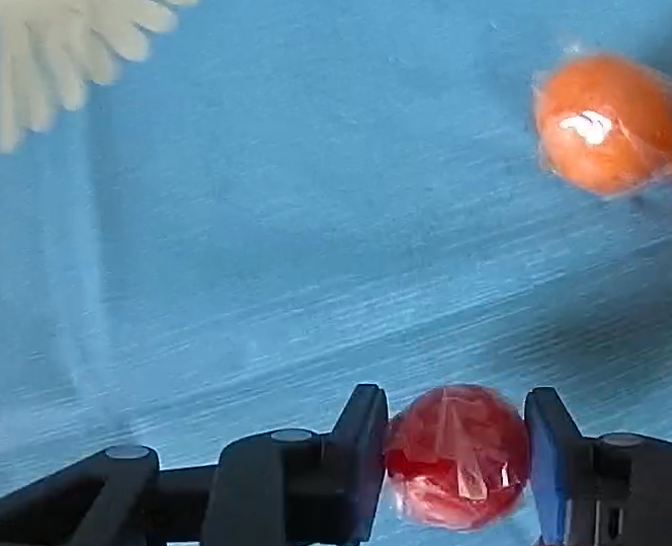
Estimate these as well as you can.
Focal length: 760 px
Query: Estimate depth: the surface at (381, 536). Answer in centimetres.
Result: about 18.1 cm
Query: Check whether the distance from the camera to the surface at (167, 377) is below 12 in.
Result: yes
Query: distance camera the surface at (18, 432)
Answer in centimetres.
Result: about 21.3 cm
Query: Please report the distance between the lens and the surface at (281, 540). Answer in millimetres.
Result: about 79 mm
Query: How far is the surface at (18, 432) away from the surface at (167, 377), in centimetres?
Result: about 5.3 cm
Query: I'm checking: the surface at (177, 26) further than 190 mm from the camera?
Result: yes
